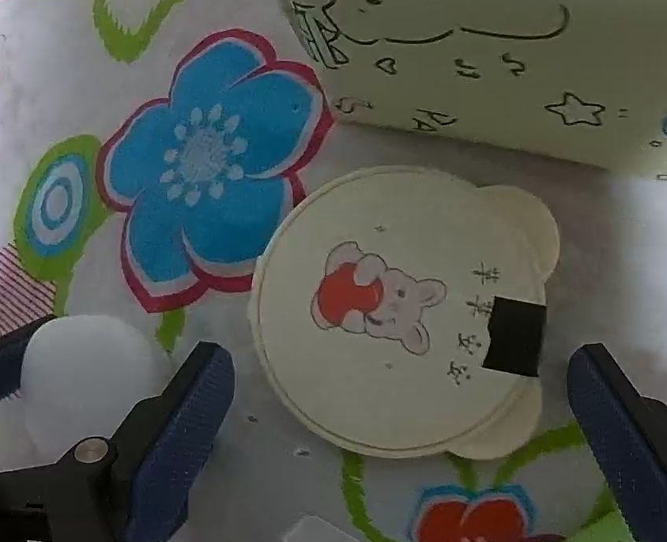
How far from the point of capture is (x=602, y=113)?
86mm

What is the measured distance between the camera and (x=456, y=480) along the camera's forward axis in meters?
0.11

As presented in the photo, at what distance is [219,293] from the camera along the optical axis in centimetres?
13.9

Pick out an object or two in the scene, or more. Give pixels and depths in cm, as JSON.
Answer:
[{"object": "cream round bear-printed lid", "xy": [394, 311], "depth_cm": 12.0}, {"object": "yellow cartoon-printed fabric box", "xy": [601, 12], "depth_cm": 5.9}]

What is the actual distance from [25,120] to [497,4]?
20.2 centimetres

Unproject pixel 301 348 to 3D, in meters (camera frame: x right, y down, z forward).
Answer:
(-0.008, 0.020, 0.123)

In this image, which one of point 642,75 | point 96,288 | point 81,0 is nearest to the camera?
point 642,75

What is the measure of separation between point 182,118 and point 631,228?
14.4 cm

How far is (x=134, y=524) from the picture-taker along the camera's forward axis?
0.07 meters

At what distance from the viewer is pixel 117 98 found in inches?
6.49

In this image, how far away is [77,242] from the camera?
0.16m

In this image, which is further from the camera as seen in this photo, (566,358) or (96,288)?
(96,288)

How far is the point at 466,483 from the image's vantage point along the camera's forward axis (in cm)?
11.4

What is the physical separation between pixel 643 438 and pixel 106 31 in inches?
9.04

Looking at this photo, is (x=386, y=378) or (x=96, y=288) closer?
(x=386, y=378)

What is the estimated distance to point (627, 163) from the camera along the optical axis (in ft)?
0.34

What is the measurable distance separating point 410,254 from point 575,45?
6.6 centimetres

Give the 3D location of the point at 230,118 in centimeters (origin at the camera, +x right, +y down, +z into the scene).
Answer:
(-3.4, -4.8, 14.9)
